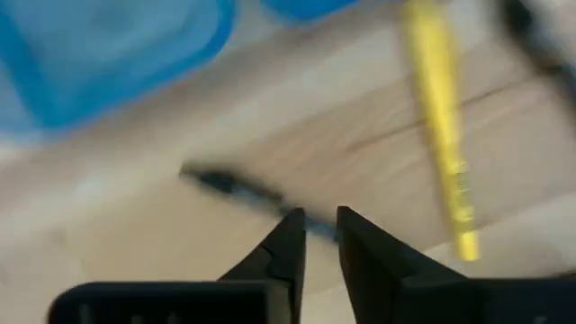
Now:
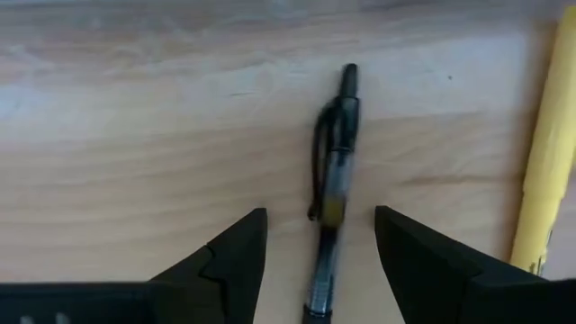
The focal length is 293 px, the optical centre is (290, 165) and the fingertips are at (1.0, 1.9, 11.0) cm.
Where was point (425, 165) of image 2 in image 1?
[356, 134]
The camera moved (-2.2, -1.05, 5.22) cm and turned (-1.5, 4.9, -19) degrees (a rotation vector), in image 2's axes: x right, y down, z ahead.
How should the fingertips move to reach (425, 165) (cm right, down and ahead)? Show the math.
Match in image 1: (356, 134)
Lens distortion: small
With the camera's turn undone = (356, 134) rotated by (1.5, -4.9, 19) degrees = (338, 146)
Disparity in x = 338 - 425 = -87 px
Pixels from centre = 338 - 290 = 48 px
Depth = (focal length * move right - pixels from centre * move ahead) / disparity = (293 * (-2.2) - 48 * 5.22) / (-87) = (-644.6 - 250.56) / (-87) = -895.16 / (-87) = 10.3 cm
Right of the camera = (x - centre x) * depth / focal length = (425 - 290) * 10.3 / 293 = 4.7 cm
Down from the camera = (y - centre y) * depth / focal length = (165 - 165) * 10.3 / 293 = 0.0 cm
From the fingertips = (right, down, depth) - fingertips = (4.7, 0.0, 10.3) - (1.0, 1.9, 11.0) = (3.7, -1.9, -0.7) cm
If I closed now, would that point be between the fingertips? no
